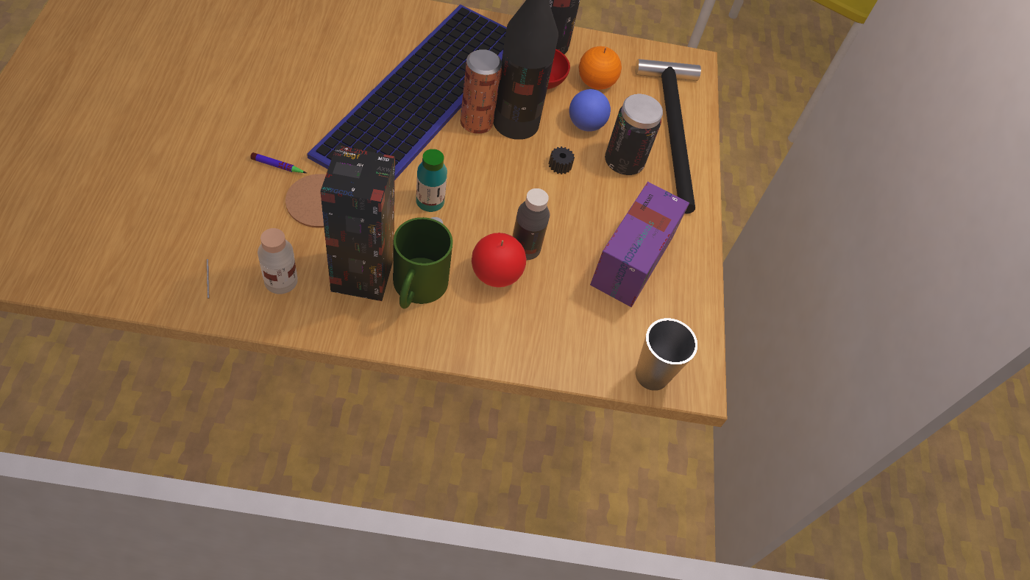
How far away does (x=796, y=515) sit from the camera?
139.8 centimetres

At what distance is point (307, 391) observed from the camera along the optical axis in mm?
1849

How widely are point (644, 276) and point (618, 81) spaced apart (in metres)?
0.47

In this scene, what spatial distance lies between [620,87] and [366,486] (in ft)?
3.12

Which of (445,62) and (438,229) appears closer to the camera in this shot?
(438,229)

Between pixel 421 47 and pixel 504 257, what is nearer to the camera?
pixel 504 257

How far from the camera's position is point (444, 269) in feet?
3.67

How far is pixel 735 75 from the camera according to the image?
101.92 inches

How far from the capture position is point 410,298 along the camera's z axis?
44.71 inches

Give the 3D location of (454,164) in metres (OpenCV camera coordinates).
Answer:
(-0.094, -0.195, 1.307)

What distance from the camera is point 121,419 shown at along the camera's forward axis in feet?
5.78

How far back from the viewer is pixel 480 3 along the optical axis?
261.9 cm

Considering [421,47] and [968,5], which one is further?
[421,47]

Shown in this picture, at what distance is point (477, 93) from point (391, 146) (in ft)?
0.51

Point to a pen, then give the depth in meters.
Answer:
(275,163), 1.251 meters

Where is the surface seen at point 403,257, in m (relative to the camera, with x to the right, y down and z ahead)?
(-0.144, -0.041, 1.087)

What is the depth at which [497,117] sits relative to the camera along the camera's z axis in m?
1.34

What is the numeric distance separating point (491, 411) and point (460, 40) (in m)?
0.82
